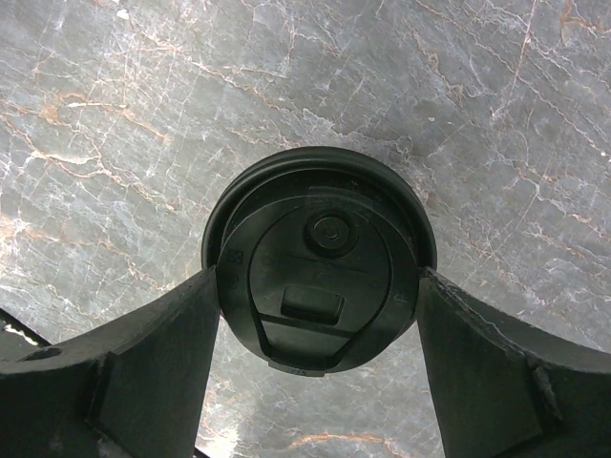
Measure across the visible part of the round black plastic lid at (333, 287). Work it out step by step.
Physical size: about 8.3 cm
Edge pixels: (279, 152), (363, 362)
Size in pixels = sqrt((363 - 279)^2 + (362 - 152)^2) = 226 px
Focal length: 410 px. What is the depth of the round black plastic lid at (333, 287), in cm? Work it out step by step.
Depth = focal length * physical size / size in pixels = 410 * 8.3 / 226 = 15.1 cm
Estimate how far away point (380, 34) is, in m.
0.233
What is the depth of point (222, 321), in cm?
29.3
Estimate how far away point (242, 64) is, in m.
0.237
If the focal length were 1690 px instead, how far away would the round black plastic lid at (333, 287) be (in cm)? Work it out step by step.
Depth = focal length * physical size / size in pixels = 1690 * 8.3 / 226 = 62.1 cm
